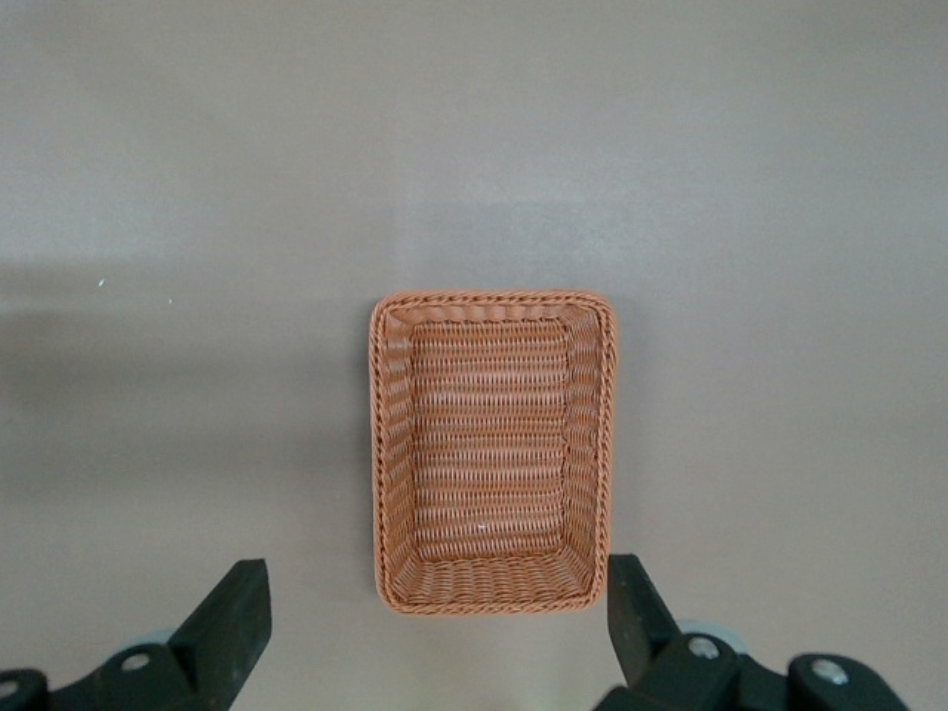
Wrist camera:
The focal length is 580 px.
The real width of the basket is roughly 24.0cm.
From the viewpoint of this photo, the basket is 62.7cm away.
